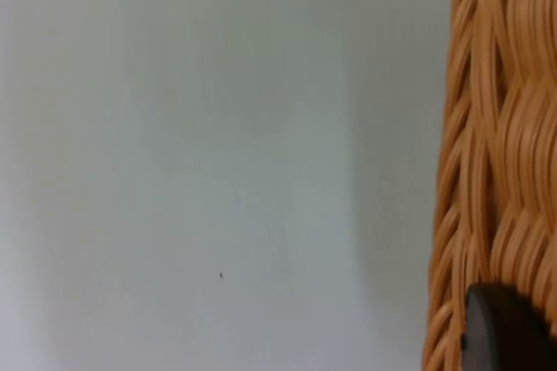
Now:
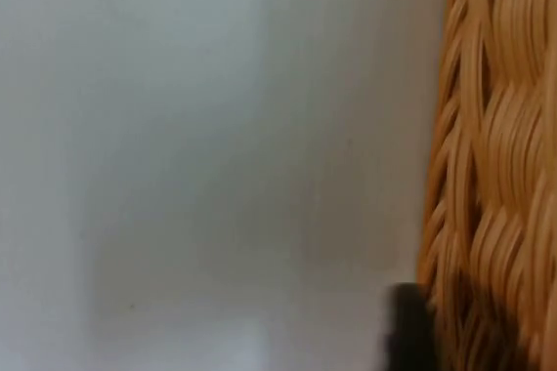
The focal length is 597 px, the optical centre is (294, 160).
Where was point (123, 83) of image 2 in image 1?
[233, 18]
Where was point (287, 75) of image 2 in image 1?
[310, 6]
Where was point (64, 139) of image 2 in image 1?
[212, 48]
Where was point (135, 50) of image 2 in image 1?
[237, 1]
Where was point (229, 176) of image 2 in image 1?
[288, 61]
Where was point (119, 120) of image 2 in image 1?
[234, 37]
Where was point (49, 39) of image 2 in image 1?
[200, 1]
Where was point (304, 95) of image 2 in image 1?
[320, 15]
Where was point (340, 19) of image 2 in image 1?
out of view
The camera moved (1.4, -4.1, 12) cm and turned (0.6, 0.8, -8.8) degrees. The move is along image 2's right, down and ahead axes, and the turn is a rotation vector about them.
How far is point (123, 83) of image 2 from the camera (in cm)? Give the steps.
Same point in image 1: (233, 18)
Lens distortion: small
Corrected for the turn = (233, 18) rotated by (-0.6, -0.8, 8.8) degrees = (247, 16)
Disparity in x = 247 − 123 = 124 px
Pixels from centre = 247 − 294 = -47 px
Depth = (focal length × move right − pixels from centre × move ahead) / disparity = (597 × 1.4 − (-47) × 12) / 124 = (835.8 − (-564)) / 124 = 1399.8 / 124 = 11.3 cm
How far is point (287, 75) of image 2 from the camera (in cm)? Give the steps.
Same point in image 1: (310, 6)
Lens distortion: small
Corrected for the turn = (310, 6) rotated by (-0.6, -0.8, 8.8) degrees = (324, 16)
Disparity in y = 16 − 75 = -59 px
Pixels from centre = 16 − 160 = -144 px
Depth = (focal length × move down − pixels from centre × move ahead) / disparity = (597 × (-4.1) − (-144) × 12) / (-59) = (-2447.7 − (-1728)) / (-59) = -719.7 / (-59) = 12.2 cm
